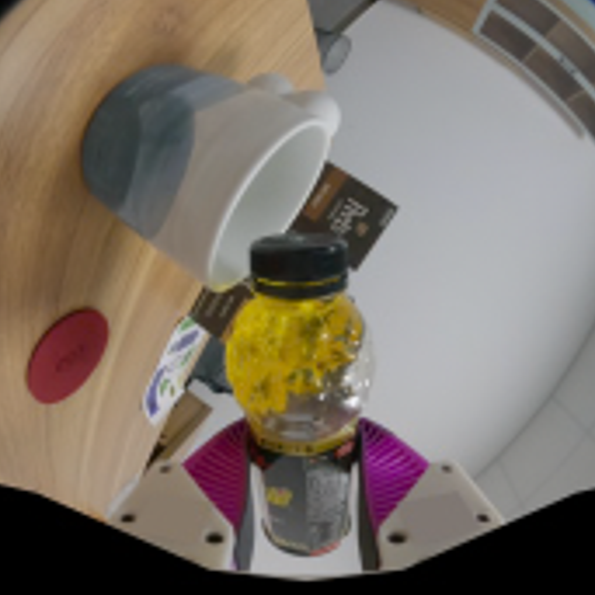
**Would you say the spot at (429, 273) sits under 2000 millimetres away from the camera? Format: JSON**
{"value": true}

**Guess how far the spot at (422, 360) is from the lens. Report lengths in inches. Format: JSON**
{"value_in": 64.2}

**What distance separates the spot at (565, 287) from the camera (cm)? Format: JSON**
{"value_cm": 137.3}

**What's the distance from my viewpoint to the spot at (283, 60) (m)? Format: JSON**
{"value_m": 0.188}

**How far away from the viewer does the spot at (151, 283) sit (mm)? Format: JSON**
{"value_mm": 249}

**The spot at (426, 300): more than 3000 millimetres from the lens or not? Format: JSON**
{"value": false}

